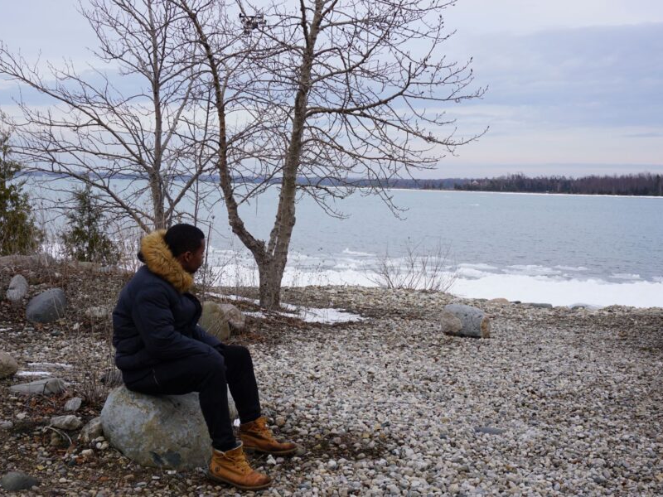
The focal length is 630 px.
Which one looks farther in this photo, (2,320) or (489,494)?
(2,320)

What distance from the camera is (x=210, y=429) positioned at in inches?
163

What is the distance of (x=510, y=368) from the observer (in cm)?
791

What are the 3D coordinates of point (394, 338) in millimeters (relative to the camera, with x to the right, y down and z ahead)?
(927, 1332, 9385)

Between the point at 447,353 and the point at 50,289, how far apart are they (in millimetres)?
5571

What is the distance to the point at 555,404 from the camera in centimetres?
648

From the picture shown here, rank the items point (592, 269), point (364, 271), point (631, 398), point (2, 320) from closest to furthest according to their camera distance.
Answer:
point (631, 398)
point (2, 320)
point (364, 271)
point (592, 269)

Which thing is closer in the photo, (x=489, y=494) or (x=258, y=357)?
(x=489, y=494)

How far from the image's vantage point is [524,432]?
5598mm

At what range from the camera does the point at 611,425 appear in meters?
5.87

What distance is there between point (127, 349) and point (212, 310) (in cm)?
390

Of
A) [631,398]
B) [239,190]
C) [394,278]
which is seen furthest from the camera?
[394,278]

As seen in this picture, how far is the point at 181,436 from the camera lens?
14.4 ft

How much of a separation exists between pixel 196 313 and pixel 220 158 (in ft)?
17.4

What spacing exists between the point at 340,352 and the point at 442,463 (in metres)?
3.50

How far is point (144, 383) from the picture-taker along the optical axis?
4317 mm

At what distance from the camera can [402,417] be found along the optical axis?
18.9 ft

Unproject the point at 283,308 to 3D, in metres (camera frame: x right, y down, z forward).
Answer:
(-0.81, 1.02, 10.80)

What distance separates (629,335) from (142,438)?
28.3 ft

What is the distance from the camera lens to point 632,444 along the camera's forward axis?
213 inches

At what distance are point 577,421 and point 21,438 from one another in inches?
187

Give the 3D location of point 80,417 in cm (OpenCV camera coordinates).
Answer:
(-192, 129, 487)
